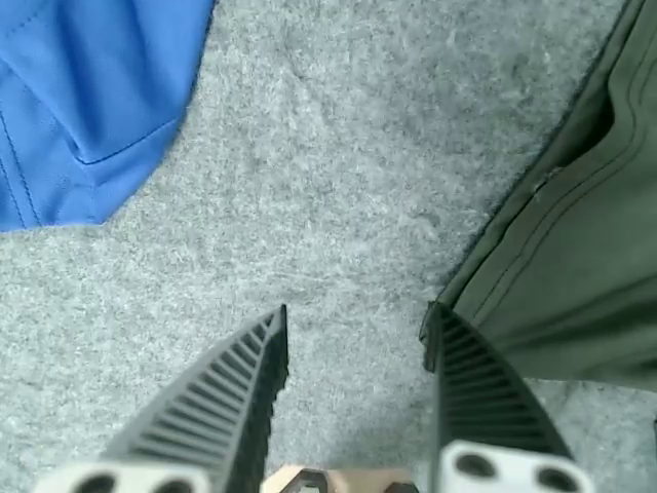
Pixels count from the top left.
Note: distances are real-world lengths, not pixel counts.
[request] Between point (417, 217) and point (146, 256), what's the distance?
[reply] Around 119 mm.
[request] Between point (246, 194) and point (264, 347), what's the distance?
[reply] Around 99 mm.
[request] Between point (439, 355) and point (498, 209), what's the distance?
[reply] Around 120 mm.
[request] If I'm looking through this camera, how far away is point (246, 194)?
[reply] Around 197 mm.
[request] Which has more distance from the camera: point (417, 217) or point (439, 355)?
[reply] Point (417, 217).
[request] What depth would a depth sensor at the camera report for point (146, 256)?
[reply] Around 200 mm.
[request] Compare point (498, 209) with point (264, 347): which one is closer to the camera?
[reply] Point (264, 347).
[request] Given 100 mm, is point (282, 143) nearer the camera than that?
[reply] No.
